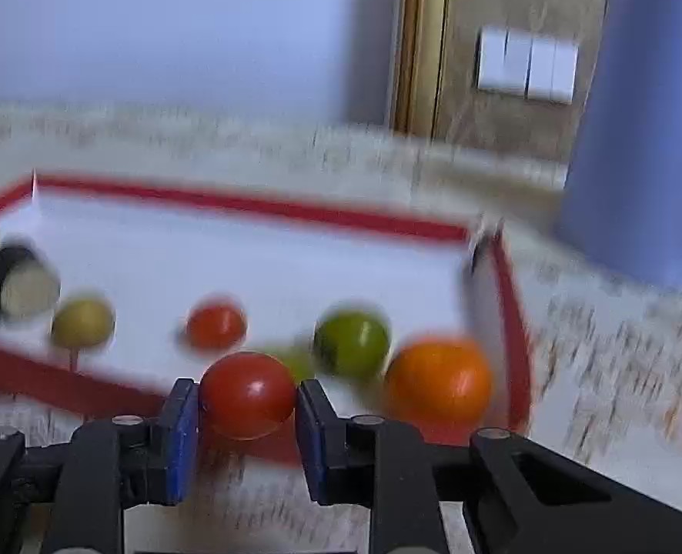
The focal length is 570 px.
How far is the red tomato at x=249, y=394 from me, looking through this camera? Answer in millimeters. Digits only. 133
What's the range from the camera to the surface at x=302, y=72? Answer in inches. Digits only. 37.1
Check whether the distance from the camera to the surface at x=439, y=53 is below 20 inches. No.
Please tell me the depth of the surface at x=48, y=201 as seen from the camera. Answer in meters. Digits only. 0.365
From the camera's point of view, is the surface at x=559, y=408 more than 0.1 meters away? Yes.
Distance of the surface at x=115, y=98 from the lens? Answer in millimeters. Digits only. 950
